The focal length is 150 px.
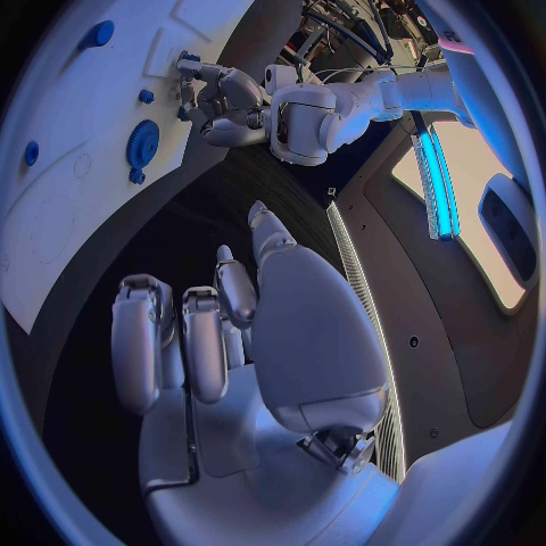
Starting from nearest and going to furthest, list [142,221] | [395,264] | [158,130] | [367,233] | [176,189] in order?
[158,130], [142,221], [176,189], [395,264], [367,233]

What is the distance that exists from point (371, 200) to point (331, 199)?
908mm

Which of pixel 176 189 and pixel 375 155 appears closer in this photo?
pixel 176 189

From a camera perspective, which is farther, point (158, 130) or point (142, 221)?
point (142, 221)

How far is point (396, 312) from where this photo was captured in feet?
3.66

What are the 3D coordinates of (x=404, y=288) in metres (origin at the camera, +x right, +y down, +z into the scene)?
(1.290, 0.118, 1.119)

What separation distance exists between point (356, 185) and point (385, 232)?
1.10m

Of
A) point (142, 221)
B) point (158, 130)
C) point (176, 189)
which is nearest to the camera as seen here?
point (158, 130)

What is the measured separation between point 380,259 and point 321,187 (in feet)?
5.32

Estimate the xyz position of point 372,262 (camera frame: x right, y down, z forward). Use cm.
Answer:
(120.8, -10.0, 154.4)

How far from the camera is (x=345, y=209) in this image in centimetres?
229.4

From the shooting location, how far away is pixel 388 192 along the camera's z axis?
1.60m

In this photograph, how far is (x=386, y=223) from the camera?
152.4cm

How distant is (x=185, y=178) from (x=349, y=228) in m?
2.25

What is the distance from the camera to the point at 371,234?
1.68m

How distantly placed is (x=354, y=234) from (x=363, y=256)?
367 millimetres

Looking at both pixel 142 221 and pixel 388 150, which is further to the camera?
pixel 388 150

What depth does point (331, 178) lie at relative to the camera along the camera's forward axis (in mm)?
2464

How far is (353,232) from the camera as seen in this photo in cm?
197.5

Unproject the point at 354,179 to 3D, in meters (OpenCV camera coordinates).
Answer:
(1.563, -1.370, 2.346)

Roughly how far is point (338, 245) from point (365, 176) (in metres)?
1.12

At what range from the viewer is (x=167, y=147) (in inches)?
8.58

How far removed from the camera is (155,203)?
290 mm
